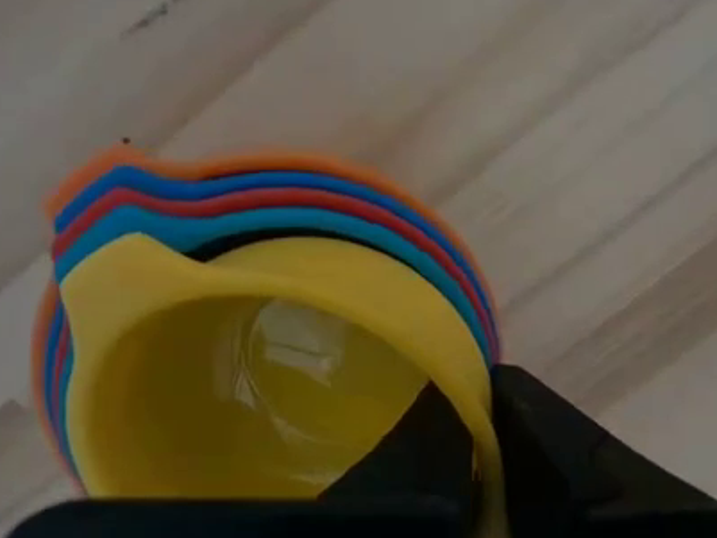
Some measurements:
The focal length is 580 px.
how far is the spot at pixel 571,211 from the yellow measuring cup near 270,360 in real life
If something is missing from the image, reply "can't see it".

0.091m

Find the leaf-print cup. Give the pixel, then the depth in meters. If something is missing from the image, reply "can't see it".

can't see it

